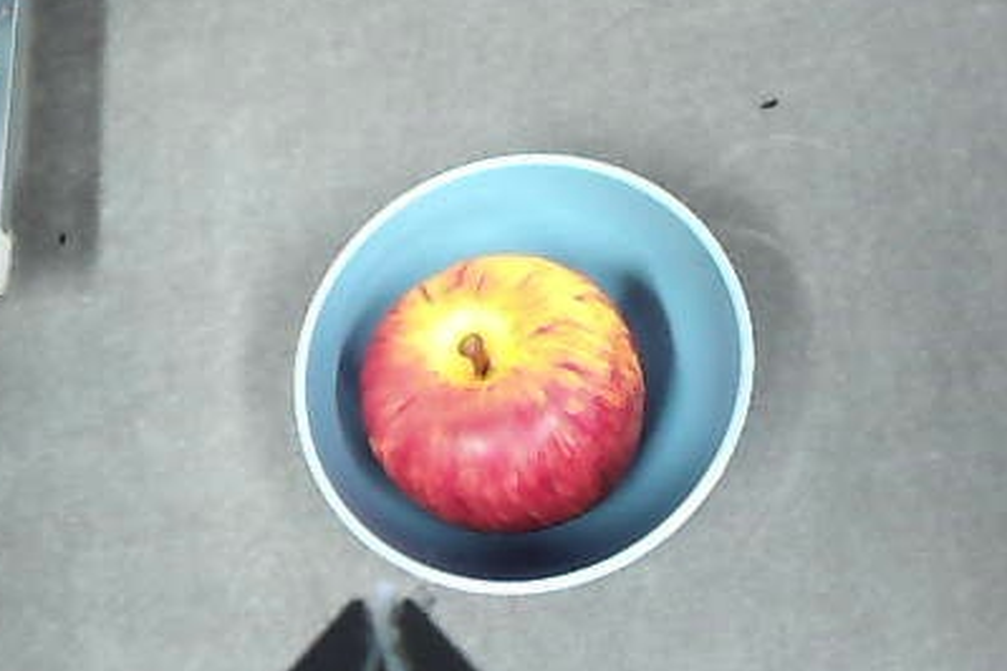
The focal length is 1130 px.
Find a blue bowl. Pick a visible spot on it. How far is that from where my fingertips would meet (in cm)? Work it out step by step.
Where the fingertips would meet: at (385, 626), depth ~ 13.4 cm
Blue bowl: at (531, 205), depth ~ 32.6 cm
Ahead = object depth - fingertip depth = 32.6 - 13.4 = 19.2 cm
Right of the fingertips ~ 4.2 cm
Down from the fingertips ~ -8.4 cm
Distance = sqrt(ahead**2 + right**2 + down**2) = sqrt(19.2**2 + 4.2**2 + (-8.4)**2) = 21.4 cm
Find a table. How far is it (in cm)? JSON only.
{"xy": [821, 59], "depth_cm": 35.9}
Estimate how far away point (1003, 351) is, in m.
0.320
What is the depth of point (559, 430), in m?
0.281
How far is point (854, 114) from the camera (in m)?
0.351
